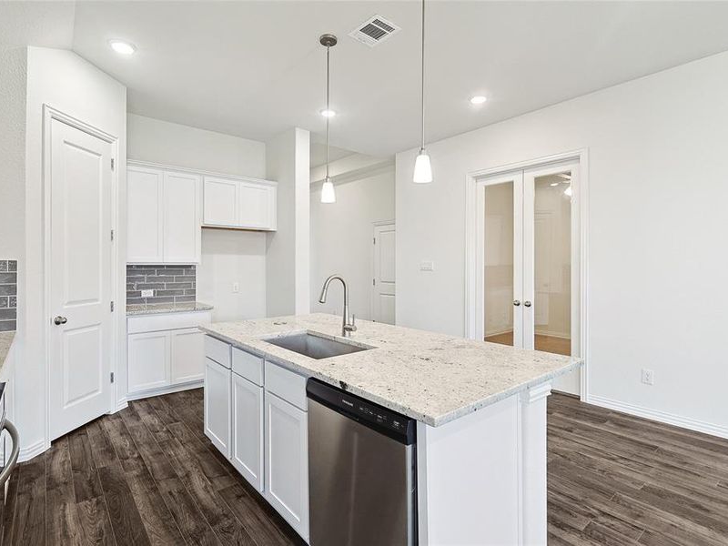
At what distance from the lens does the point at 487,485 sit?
60.0 inches

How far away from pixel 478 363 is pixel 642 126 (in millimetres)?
2948

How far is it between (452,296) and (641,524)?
302 cm

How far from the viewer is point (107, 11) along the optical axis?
243 cm

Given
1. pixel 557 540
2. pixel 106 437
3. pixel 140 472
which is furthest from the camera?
pixel 106 437

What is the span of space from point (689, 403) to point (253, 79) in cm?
442

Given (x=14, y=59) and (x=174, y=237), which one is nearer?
(x=14, y=59)

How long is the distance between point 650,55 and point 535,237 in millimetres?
1752

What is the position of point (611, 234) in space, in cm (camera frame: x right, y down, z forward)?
(218, -34, 365)

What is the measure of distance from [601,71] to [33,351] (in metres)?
4.74

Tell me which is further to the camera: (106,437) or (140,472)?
(106,437)

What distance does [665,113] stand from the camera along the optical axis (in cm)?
335

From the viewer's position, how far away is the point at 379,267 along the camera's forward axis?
6612 mm

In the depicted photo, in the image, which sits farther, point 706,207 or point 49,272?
point 706,207

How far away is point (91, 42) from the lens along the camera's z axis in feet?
8.99

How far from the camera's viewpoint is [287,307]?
4.62 m

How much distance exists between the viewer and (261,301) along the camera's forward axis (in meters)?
5.05

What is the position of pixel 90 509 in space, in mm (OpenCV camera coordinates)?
(-1470, 1266, 2077)

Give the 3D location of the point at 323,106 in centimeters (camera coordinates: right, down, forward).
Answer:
(-41, -166, 397)

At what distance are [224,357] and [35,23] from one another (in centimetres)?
236

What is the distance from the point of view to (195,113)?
13.6 feet

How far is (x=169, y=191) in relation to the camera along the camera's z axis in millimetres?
3998

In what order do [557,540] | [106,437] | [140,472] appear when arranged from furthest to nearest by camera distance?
1. [106,437]
2. [140,472]
3. [557,540]
